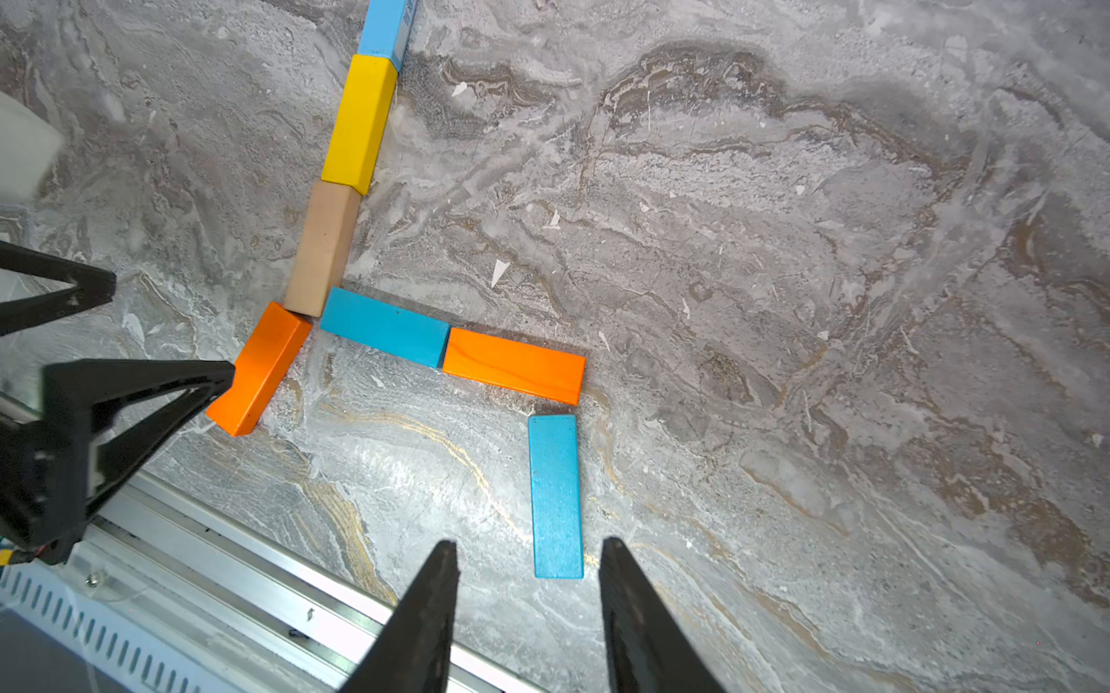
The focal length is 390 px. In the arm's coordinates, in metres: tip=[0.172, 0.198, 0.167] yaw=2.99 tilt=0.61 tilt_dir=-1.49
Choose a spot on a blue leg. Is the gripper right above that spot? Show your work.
Blue leg: pixel (555, 498)
Going straight down, the gripper lands at: (573, 462)
Error right in the image: about -0.011 m
Error up in the image: about -0.020 m
Image right, in the arm's axes = (cos(yaw), sin(yaw)) = (cos(2.99), sin(2.99)) = (-0.989, 0.151)
Image up, in the arm's axes = (-sin(yaw), cos(yaw)) = (-0.151, -0.989)
Move = error right * image right + error up * image up = -0.011 * (-0.989, 0.151) + (-0.020) * (-0.151, -0.989) = (0.014, 0.018) m
Goal = tip + move = (0.172, 0.198) + (0.014, 0.018) = (0.186, 0.216) m
Length of the move = sqrt(0.014^2 + 0.018^2) = 0.023 m
Lined up (within 0.02 m)? 0.023 >= 0.02, so no
